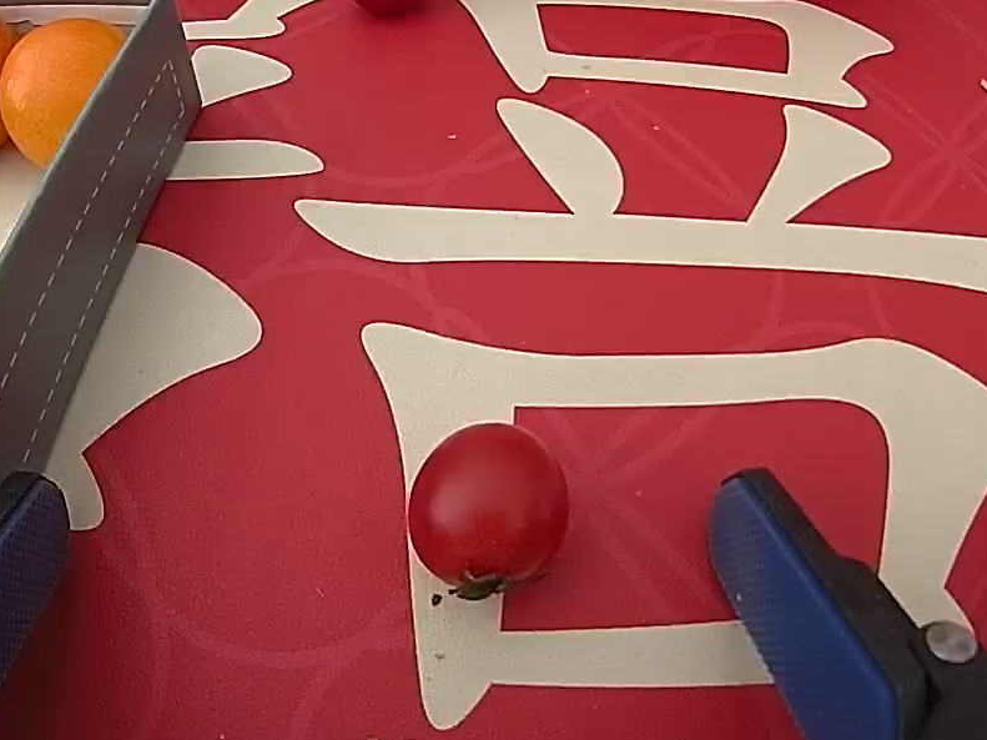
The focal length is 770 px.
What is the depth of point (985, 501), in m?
0.104
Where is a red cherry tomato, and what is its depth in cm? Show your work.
Pixel: (484, 512)
Opposite edges: (435, 575), (543, 444)
Span in pixels = √((543 - 435)² + (575 - 444)²) = 170 px
True span ≈ 2.3 cm
Depth = focal length · true span / span in pixels = 770 · 2.3 / 170 = 10.4 cm
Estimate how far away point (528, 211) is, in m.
0.150
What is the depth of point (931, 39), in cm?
18.3
